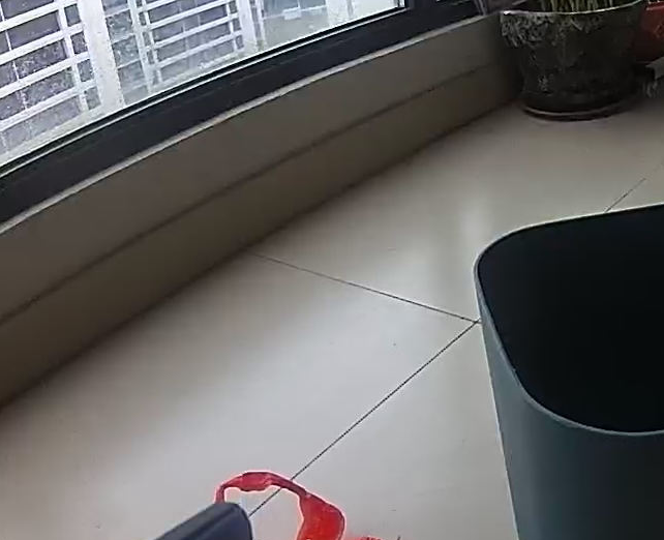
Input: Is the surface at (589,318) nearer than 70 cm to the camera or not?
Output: Yes
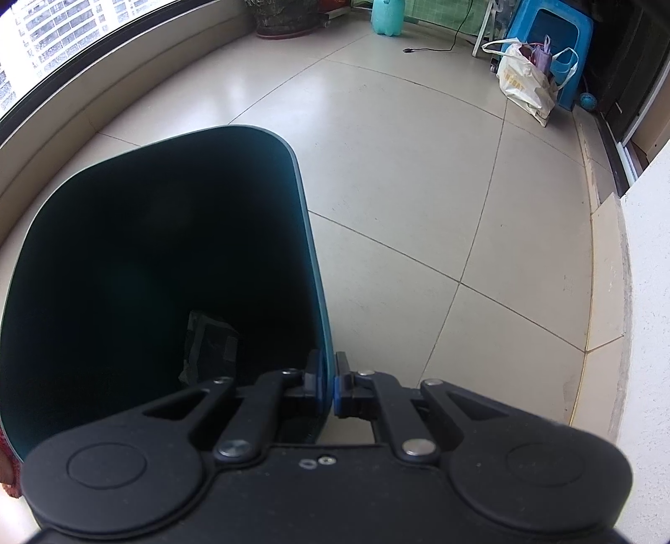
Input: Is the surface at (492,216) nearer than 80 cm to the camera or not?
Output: Yes
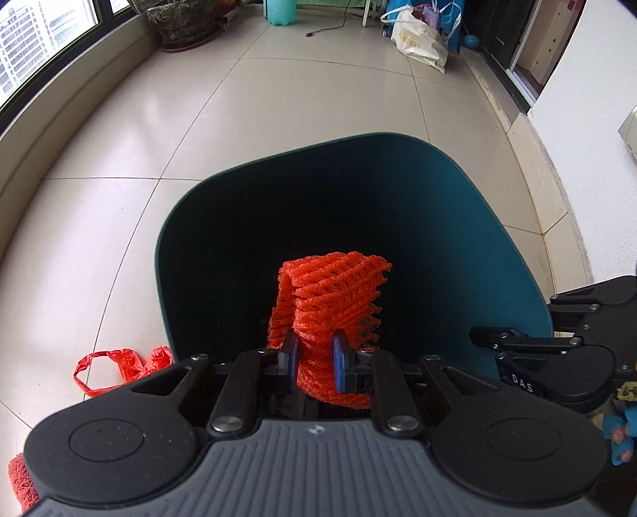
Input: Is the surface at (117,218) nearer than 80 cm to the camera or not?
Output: Yes
